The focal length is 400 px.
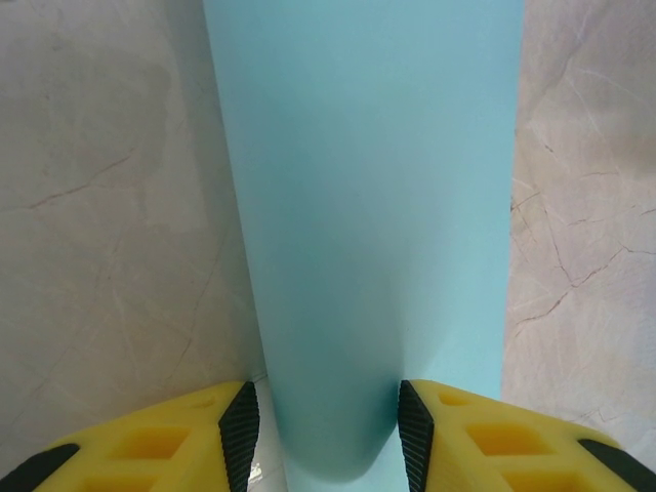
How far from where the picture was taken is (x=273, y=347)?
9.0 centimetres

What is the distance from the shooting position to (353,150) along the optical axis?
0.085m

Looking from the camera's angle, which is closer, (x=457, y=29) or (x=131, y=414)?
(x=131, y=414)

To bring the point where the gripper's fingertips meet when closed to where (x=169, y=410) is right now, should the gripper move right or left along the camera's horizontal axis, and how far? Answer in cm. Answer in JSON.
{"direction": "left", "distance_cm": 2.9}

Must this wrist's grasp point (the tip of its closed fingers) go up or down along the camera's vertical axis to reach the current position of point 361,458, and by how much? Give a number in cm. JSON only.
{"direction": "down", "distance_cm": 2.2}

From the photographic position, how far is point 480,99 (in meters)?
0.101

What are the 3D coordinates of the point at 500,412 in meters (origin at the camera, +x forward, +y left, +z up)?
(0.070, -0.032, -0.029)

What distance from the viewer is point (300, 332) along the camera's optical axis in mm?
90

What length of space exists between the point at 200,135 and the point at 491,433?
7.3 cm

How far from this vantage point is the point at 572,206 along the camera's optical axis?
0.140m

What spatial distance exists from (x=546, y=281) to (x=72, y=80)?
0.492 ft

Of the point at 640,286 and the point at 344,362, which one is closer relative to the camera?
the point at 344,362

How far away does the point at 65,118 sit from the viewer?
0.062m

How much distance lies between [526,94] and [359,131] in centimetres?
6.1

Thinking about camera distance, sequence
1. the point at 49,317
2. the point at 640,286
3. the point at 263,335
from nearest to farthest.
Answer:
the point at 49,317, the point at 263,335, the point at 640,286

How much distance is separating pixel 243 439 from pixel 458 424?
43 millimetres

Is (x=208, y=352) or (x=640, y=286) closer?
(x=208, y=352)

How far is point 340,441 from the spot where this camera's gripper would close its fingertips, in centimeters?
1.8

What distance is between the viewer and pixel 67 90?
61 millimetres

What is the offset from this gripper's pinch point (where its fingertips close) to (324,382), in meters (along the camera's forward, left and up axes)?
(0.003, 0.000, 0.003)

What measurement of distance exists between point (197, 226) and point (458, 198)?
66 mm

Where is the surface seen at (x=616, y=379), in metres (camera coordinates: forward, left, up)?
(0.200, -0.148, -0.067)

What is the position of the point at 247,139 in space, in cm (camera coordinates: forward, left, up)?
(7.5, 1.4, 2.0)

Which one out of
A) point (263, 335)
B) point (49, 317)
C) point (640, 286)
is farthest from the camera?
point (640, 286)

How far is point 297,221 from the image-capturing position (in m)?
0.083

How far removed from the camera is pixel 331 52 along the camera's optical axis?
0.077 m

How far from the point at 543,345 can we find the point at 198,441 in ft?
0.460
